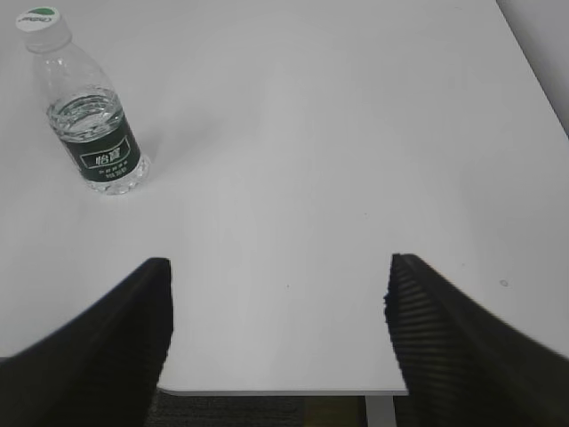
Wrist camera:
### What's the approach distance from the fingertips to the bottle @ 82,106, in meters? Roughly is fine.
0.26 meters or so.

